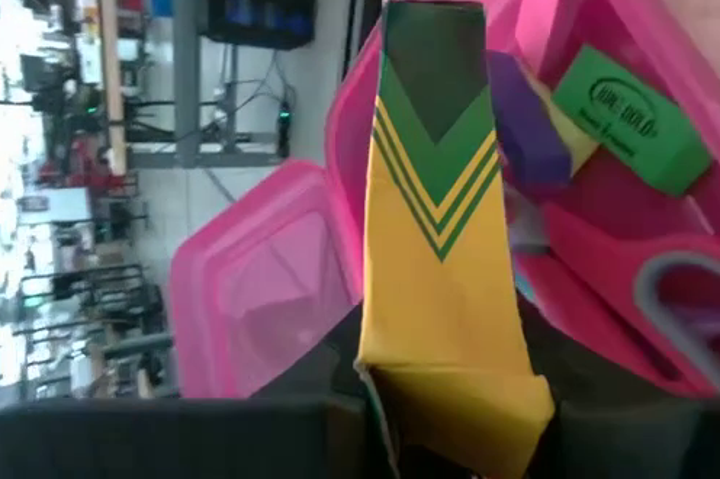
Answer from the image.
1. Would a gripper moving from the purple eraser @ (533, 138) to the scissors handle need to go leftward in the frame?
No
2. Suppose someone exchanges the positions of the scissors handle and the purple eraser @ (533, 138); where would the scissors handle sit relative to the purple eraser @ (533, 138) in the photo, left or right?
Left
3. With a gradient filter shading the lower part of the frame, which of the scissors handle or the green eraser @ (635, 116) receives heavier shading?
The scissors handle
